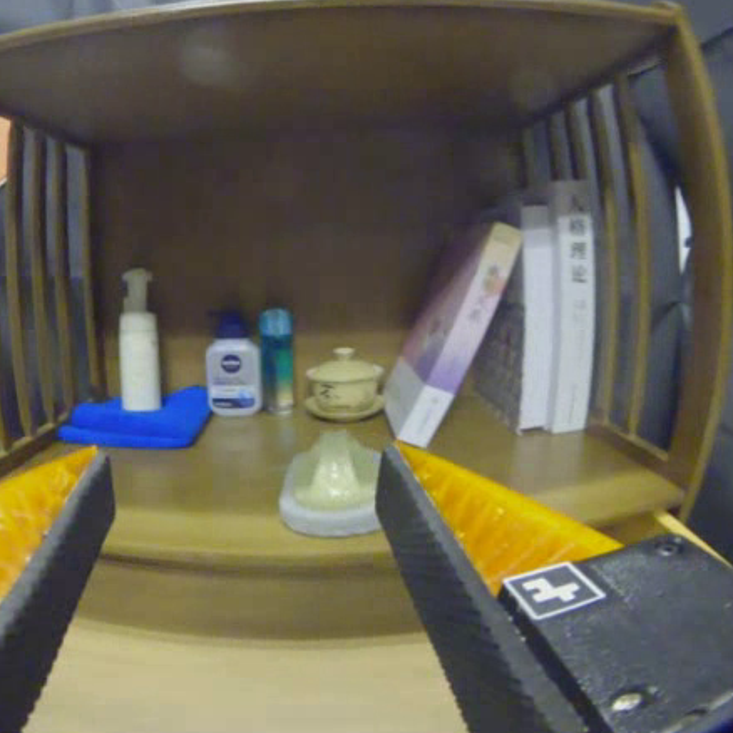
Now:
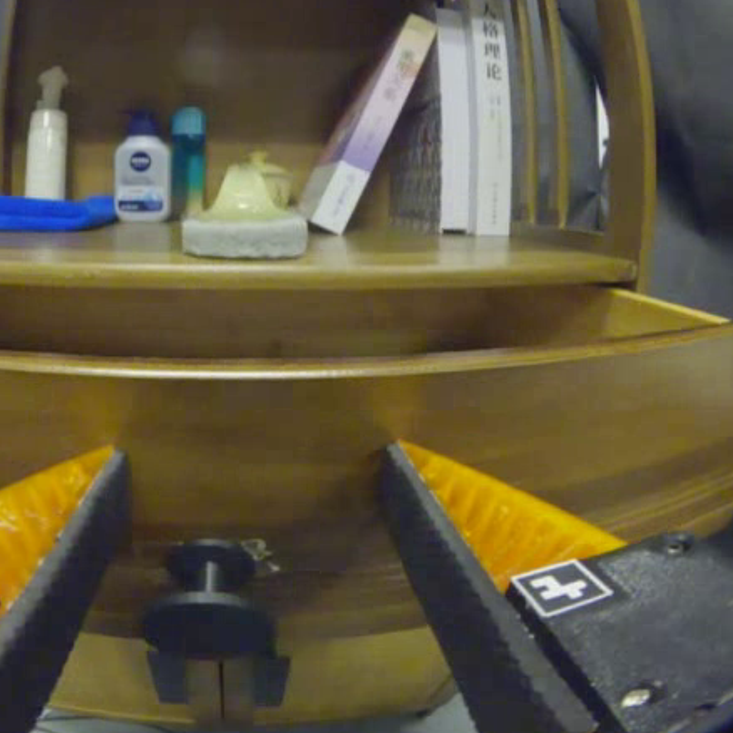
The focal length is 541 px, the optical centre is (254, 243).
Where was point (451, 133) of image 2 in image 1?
[534, 336]
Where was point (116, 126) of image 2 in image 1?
[204, 325]
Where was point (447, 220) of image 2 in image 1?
[527, 419]
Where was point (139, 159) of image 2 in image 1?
[230, 362]
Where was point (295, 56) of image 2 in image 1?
[377, 231]
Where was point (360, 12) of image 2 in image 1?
[442, 175]
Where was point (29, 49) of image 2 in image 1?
[108, 227]
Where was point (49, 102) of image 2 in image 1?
[136, 303]
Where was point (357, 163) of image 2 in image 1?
[442, 386]
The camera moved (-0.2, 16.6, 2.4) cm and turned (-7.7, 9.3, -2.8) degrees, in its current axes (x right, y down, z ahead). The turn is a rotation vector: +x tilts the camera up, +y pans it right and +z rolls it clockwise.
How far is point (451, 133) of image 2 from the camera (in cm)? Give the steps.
In image 1: (534, 336)
Lens distortion: too large to triangulate
Depth by eye ≈ 45.9 cm
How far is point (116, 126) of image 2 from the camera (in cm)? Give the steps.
In image 1: (204, 325)
Lens distortion: too large to triangulate
Depth by eye ≈ 60.6 cm
